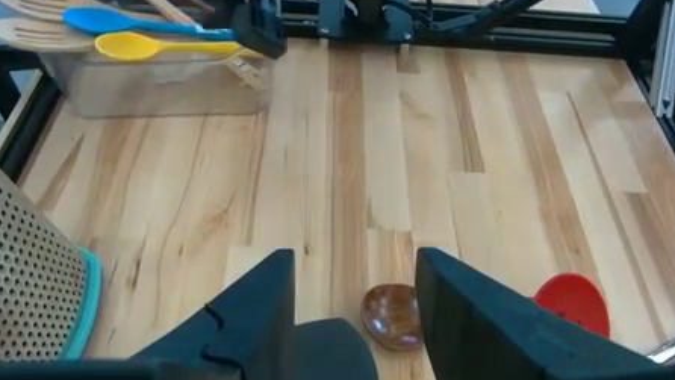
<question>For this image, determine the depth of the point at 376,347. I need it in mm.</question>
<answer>I'd estimate 416 millimetres.</answer>
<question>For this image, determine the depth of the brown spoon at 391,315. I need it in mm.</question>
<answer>I'd estimate 405 millimetres.</answer>
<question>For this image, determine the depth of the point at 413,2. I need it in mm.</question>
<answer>I'd estimate 697 millimetres.</answer>
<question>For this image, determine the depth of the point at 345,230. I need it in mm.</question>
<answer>I'd estimate 482 millimetres.</answer>
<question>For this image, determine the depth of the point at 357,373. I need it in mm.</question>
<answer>I'd estimate 378 millimetres.</answer>
